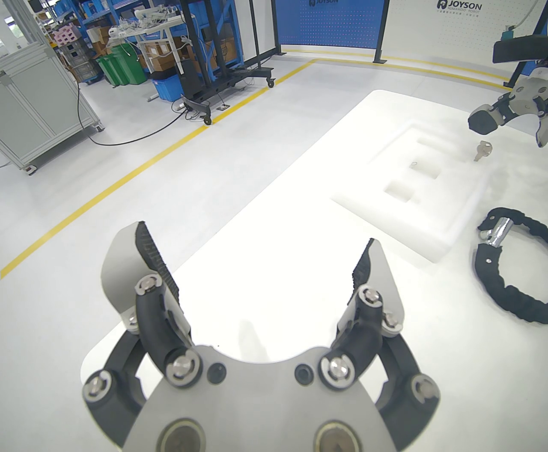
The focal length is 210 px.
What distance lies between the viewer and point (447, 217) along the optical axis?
30.3 centimetres

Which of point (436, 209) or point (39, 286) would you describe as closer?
point (436, 209)

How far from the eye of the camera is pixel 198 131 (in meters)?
1.95

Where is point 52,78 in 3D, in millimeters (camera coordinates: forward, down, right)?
(1807, -1513, -2092)

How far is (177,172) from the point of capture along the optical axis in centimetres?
158.7

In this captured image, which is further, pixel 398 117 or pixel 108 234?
pixel 108 234

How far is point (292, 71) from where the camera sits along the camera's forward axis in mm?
2652

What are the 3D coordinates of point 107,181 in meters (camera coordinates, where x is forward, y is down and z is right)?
(1.648, -0.398, -1.279)

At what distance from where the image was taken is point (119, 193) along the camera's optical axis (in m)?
1.53

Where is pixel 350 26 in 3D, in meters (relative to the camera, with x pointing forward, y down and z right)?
(2.413, -2.578, 1.122)

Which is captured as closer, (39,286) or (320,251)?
(320,251)

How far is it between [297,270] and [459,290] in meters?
0.23

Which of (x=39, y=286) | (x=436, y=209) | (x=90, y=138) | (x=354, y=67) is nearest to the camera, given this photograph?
(x=436, y=209)

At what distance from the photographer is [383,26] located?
220.5 cm

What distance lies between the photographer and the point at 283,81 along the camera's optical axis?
2.47 metres

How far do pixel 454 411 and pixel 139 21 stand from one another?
325.8 centimetres

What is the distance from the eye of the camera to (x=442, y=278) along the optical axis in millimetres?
287

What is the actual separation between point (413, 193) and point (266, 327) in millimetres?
327

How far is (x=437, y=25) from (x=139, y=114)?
3.55 m

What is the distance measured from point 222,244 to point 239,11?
349.1cm

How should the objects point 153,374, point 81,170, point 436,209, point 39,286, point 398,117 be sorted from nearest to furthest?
point 153,374 → point 436,209 → point 398,117 → point 39,286 → point 81,170

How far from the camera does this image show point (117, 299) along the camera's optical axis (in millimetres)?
80

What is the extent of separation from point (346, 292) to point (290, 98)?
2361 millimetres
